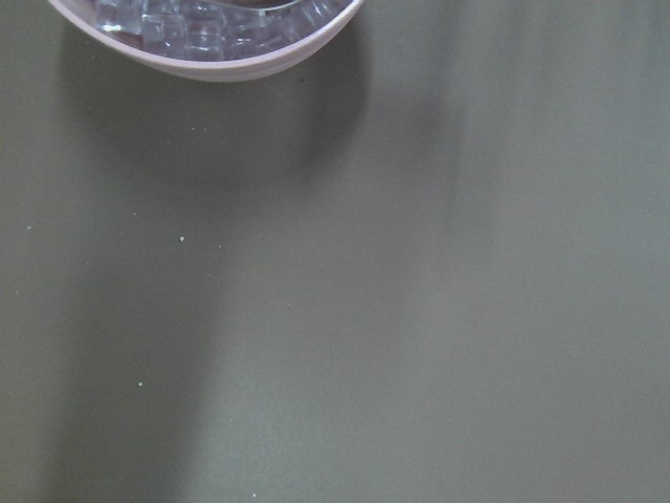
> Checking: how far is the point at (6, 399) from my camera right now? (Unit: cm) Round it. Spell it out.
Thirty-one centimetres.
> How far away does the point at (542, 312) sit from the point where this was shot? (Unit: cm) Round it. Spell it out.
Thirty-three centimetres.
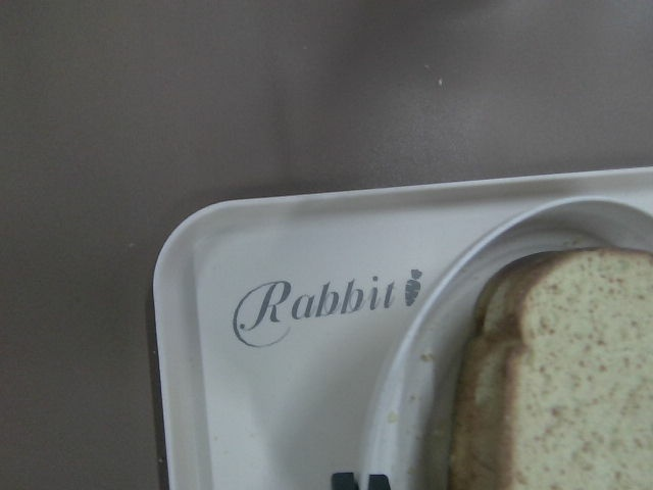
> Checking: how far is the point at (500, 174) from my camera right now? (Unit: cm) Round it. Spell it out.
Twenty-four centimetres.
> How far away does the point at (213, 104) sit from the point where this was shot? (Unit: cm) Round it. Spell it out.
Twenty-two centimetres.
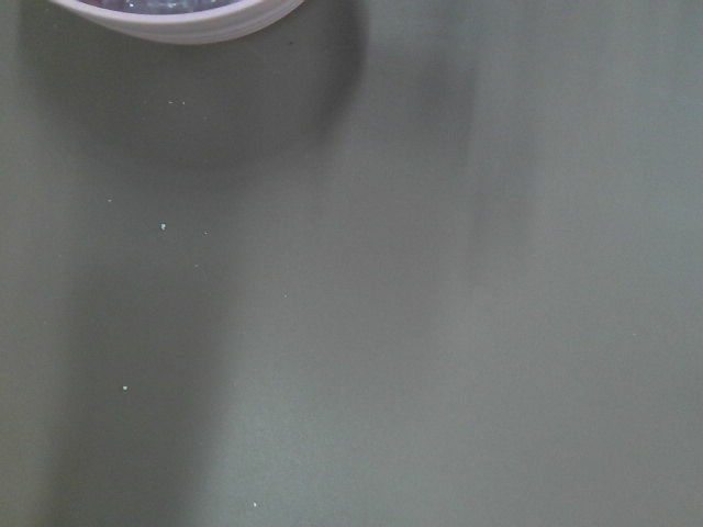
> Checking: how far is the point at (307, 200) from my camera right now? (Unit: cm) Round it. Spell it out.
Thirty centimetres.
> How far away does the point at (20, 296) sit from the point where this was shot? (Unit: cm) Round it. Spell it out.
Thirty centimetres.
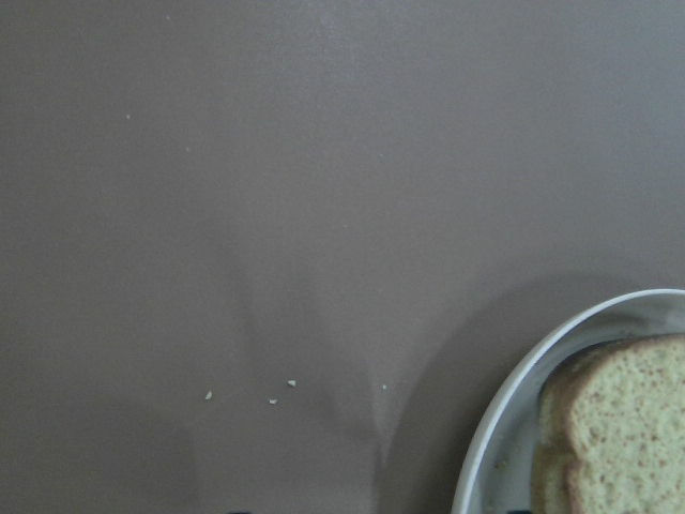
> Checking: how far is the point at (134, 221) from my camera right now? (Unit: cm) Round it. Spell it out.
Seventeen centimetres.
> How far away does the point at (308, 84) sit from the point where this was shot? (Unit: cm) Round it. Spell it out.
Nineteen centimetres.
